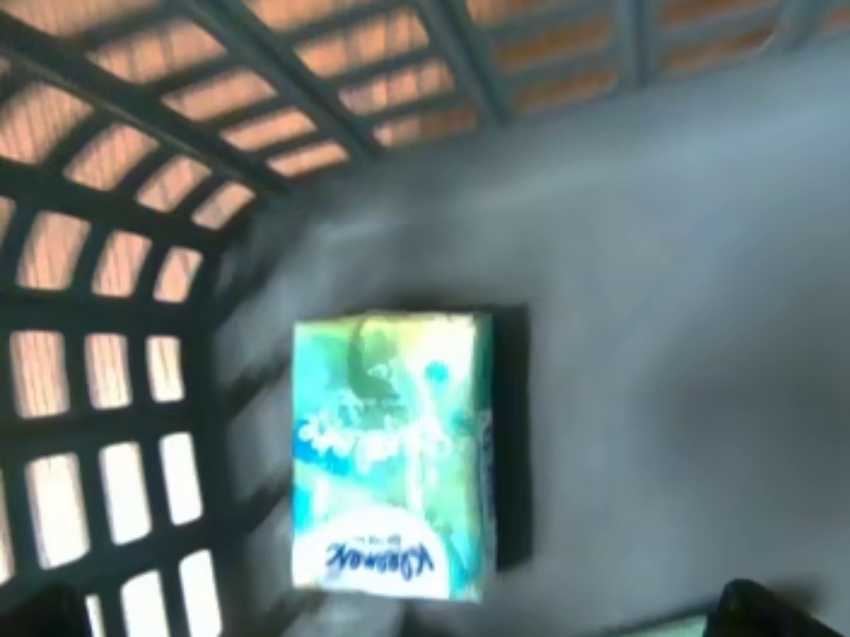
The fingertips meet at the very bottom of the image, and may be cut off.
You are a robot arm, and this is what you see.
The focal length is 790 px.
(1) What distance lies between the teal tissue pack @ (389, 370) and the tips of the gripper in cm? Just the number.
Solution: 11.4
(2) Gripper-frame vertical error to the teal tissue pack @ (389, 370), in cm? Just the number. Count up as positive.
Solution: -2.3
